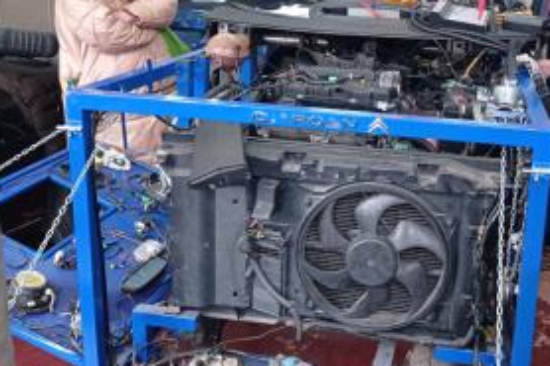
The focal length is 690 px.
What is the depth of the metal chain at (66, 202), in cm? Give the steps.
Opposite edges: (97, 148), (29, 271)
Actual size ~ 36.5 cm
Apparent size = sqrt((97 - 29)**2 + (271 - 148)**2) = 141 px
Depth = focal length * actual size / apparent size = 690 * 36.5 / 141 = 178.6 cm
